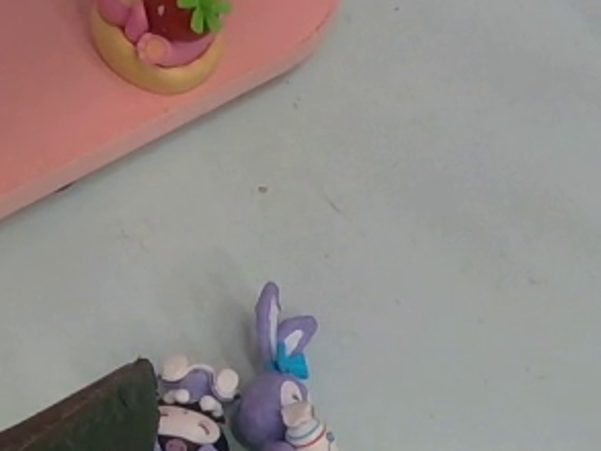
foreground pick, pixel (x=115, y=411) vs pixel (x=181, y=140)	pixel (x=115, y=411)
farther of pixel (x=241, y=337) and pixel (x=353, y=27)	pixel (x=353, y=27)
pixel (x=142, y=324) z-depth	14.0in
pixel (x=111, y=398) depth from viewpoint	5.1in
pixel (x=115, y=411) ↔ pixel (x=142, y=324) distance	8.9in
